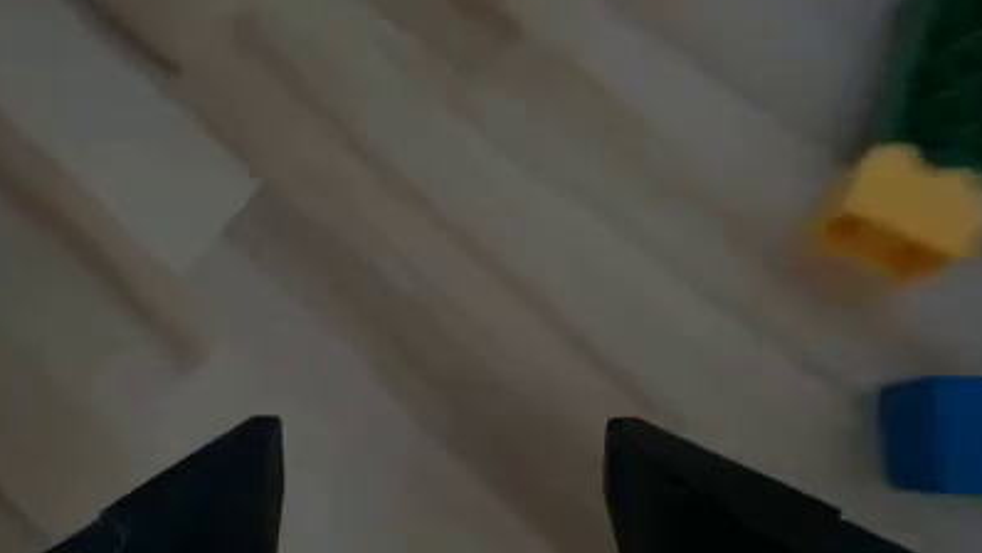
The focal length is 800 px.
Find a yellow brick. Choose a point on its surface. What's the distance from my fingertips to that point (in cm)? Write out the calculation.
Where the fingertips would meet: at (451, 447), depth ~ 10.9 cm
Yellow brick: at (914, 208), depth ~ 20.6 cm
Forward = object depth - fingertip depth = 20.6 - 10.9 = 9.7 cm
Right of the fingertips ~ 13.0 cm
Down from the fingertips ~ -4.5 cm
Straight-line distance = sqrt(forward**2 + right**2 + down**2) = sqrt(9.7**2 + 13.0**2 + (-4.5)**2) = 16.8 cm
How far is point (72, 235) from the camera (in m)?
0.278
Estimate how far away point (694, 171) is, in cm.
24.7
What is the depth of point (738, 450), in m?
0.233
